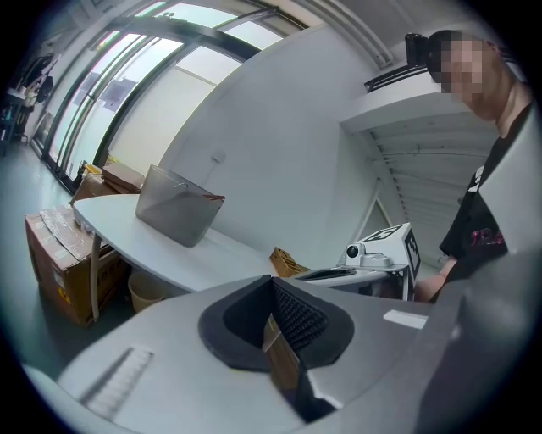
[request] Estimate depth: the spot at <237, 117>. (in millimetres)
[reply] 896 mm, roughly.
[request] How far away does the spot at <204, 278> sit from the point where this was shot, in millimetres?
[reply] Somewhere near 399 mm.
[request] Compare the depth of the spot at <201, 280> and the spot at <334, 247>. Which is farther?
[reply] The spot at <334, 247>, it's more distant.
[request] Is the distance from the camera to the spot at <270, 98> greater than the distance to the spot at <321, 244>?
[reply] No.
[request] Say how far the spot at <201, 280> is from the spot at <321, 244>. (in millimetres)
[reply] Around 1373 mm, point to point.
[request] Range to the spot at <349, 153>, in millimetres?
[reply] Somewhere near 1342 mm.
